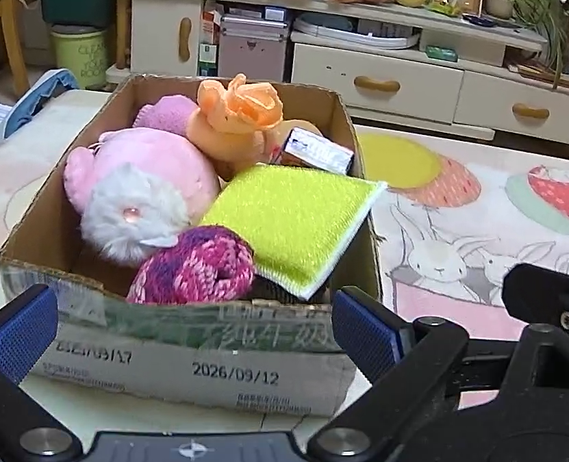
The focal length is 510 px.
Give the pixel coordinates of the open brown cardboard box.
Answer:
[185, 353]

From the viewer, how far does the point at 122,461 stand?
0.060m

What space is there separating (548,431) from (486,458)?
12mm

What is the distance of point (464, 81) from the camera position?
1.410 m

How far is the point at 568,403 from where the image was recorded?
0.233ft

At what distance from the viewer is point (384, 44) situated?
1421mm

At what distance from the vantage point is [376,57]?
1.419 meters

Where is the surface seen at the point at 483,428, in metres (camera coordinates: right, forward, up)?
(0.029, 0.068, -0.028)

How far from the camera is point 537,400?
72mm

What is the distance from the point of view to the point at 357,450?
0.222 feet

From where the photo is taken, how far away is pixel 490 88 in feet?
4.591

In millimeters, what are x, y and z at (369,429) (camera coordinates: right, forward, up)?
(13, 73, -29)
